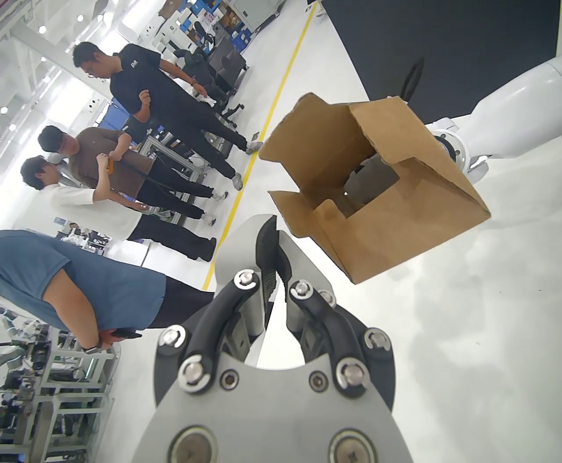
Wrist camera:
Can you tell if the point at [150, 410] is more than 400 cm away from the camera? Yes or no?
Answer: no
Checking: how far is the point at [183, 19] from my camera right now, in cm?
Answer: 340.6 cm
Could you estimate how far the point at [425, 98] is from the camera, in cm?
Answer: 95.0 cm
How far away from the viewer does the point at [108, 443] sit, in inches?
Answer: 89.2 in
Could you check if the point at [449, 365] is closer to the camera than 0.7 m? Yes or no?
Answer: yes
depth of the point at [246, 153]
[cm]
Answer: 253.6 cm
